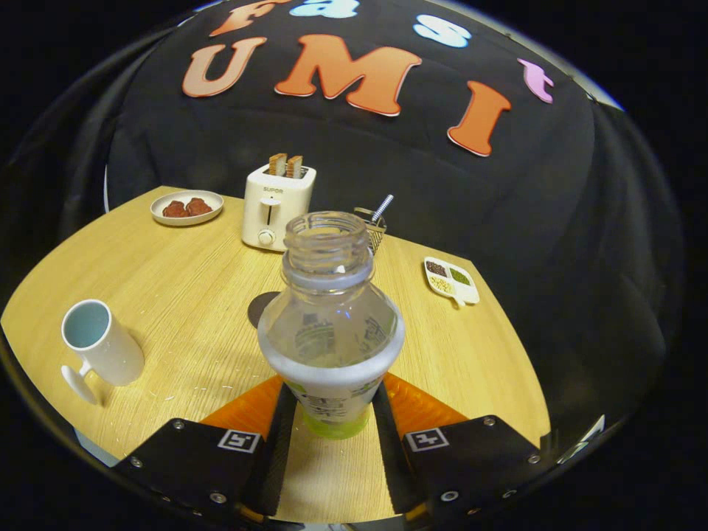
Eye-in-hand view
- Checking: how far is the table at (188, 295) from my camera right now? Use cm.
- 30.6 centimeters
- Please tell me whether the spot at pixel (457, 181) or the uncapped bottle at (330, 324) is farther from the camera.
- the spot at pixel (457, 181)
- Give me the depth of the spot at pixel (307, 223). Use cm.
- 8.4 centimeters
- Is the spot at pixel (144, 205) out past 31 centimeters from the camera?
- yes
